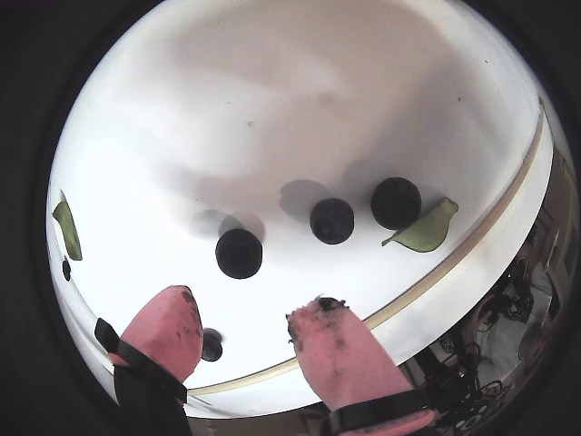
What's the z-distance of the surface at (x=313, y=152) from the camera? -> Roughly 5 in.
